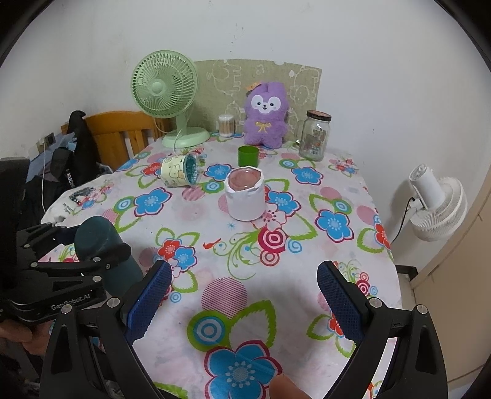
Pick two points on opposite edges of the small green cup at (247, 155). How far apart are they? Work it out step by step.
Actual span ≈ 4.9 cm
Edge pixels: (238, 155), (258, 156)
Span in the image = sqrt((258 - 238)^2 + (156 - 155)^2) = 20 px
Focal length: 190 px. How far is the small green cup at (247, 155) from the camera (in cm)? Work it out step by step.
Depth = focal length * actual span / span in the image = 190 * 4.9 / 20 = 46.6 cm
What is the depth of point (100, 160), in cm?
85.9
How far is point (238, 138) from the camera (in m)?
0.63
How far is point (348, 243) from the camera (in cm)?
29.2
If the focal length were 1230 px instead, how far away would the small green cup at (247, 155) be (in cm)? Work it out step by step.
Depth = focal length * actual span / span in the image = 1230 * 4.9 / 20 = 301.4 cm
